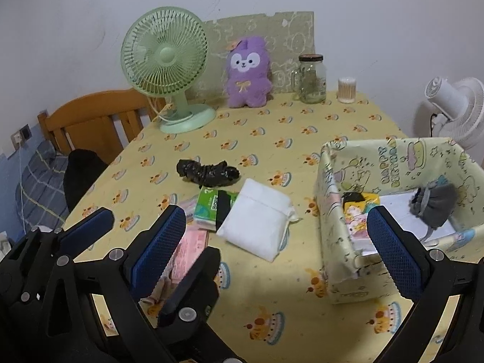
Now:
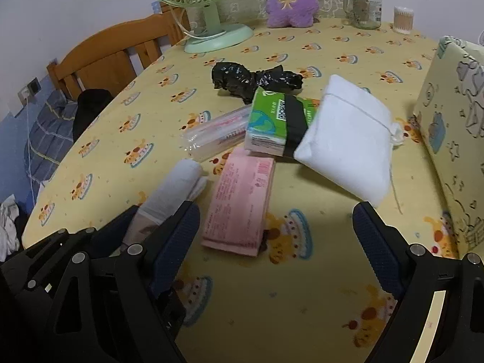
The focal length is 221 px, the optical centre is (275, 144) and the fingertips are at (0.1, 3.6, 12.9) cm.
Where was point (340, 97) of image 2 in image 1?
[247, 196]
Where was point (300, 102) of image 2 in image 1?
[228, 195]
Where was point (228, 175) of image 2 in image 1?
[182, 243]
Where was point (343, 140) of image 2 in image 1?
[243, 224]
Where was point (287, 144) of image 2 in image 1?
[217, 224]
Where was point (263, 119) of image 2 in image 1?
[203, 209]
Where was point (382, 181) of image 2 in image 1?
[270, 247]
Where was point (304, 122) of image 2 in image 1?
[229, 210]
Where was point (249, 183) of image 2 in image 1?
[194, 246]
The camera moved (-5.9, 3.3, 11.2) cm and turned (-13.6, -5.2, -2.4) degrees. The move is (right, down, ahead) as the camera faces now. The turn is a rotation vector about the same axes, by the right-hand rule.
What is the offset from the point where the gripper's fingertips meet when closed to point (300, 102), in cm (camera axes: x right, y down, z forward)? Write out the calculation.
Match in image 1: (228, 195)
Lens distortion: too large to triangulate
Depth by eye ≈ 18.9 cm
Right of the camera = (x − centre x) × depth ÷ focal length = (300 − 275) × 18.9 ÷ 221 = 2.1 cm
Down from the camera = (y − centre y) × depth ÷ focal length = (102 − 144) × 18.9 ÷ 221 = -3.6 cm
From the fingertips = (right, down, depth) − fingertips = (2.1, -3.6, 18.9) − (0.1, 3.6, 12.9) = (2.0, -7.2, 6.0) cm
Between the fingers? no
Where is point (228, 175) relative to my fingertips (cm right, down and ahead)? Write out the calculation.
Match in image 1: (182, 243)
Lens distortion: too large to triangulate
Depth by eye ≈ 16.4 cm
Right of the camera ≈ -3.6 cm
Down from the camera ≈ 2.4 cm
From the fingertips = (right, down, depth) − fingertips = (-3.6, 2.4, 16.4) − (0.1, 3.6, 12.9) = (-3.7, -1.2, 3.5) cm
Between the fingers? no
